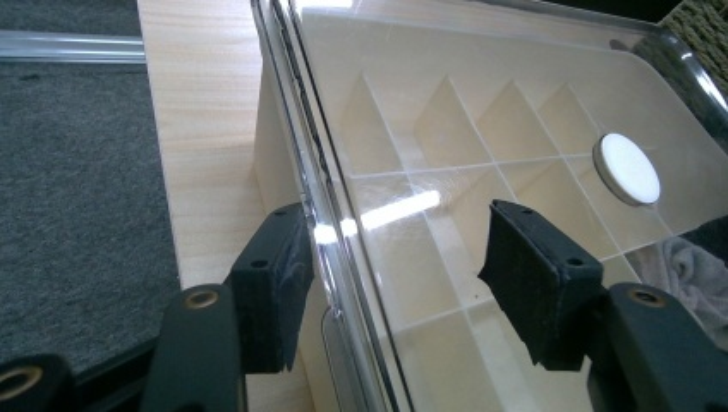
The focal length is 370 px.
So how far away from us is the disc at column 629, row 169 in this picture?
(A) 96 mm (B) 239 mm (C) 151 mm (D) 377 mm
B
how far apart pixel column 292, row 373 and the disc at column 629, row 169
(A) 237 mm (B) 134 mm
A
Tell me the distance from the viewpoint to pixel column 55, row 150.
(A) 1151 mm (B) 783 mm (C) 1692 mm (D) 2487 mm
B
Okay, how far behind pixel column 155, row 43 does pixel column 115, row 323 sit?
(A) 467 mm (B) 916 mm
A
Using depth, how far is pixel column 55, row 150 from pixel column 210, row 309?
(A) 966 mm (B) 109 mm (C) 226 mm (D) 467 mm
A
